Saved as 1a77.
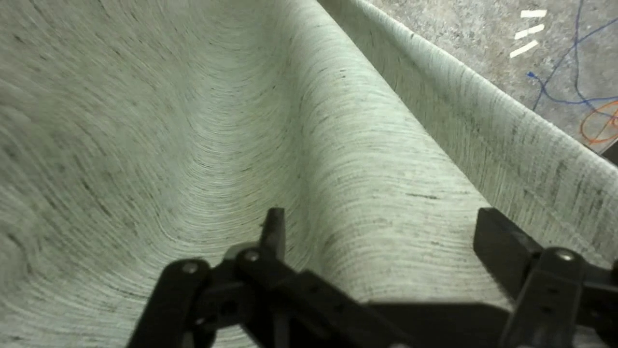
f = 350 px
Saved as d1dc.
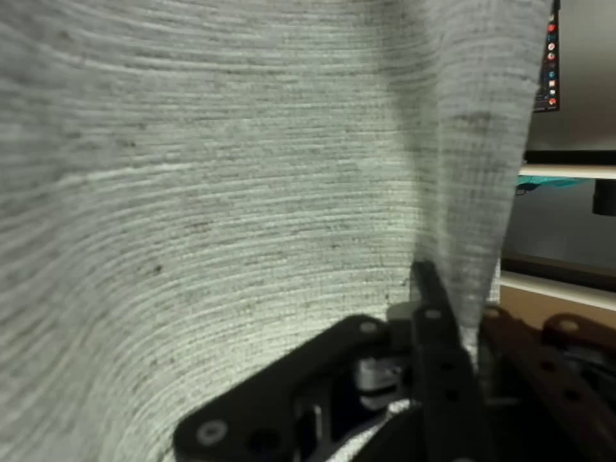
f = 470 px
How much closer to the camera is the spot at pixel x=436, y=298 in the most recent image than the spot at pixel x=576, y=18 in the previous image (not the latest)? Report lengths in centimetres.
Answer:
129.6 cm
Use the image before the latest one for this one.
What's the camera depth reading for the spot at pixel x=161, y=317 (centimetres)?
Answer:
roughly 8.9 cm
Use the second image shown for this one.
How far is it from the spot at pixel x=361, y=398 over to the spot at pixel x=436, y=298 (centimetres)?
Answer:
roughly 3.5 cm
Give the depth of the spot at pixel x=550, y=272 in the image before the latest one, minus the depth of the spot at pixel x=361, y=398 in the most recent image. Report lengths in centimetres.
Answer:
-2.3 cm
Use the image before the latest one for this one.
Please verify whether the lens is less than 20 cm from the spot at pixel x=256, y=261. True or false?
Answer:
true
